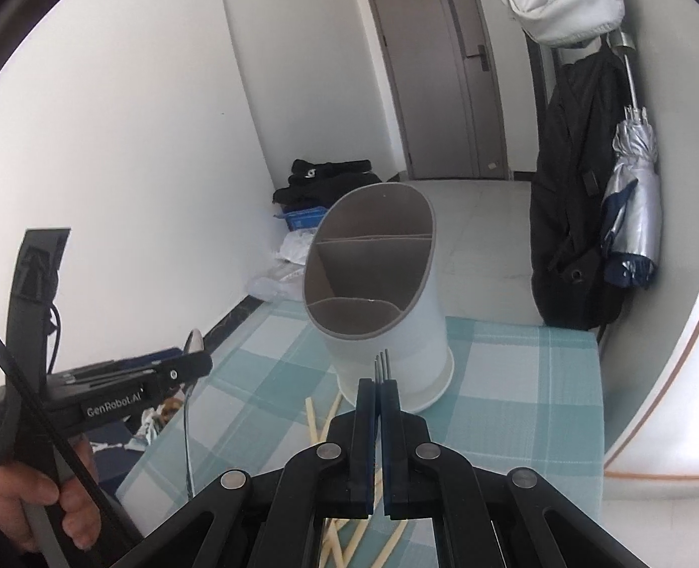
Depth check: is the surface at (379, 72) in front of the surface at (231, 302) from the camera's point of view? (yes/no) no
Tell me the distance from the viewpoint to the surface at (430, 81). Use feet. 6.5 ft
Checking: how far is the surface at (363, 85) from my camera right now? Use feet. 6.4 ft
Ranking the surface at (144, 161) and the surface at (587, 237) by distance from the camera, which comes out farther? the surface at (144, 161)
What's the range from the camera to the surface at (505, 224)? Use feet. 4.8 ft
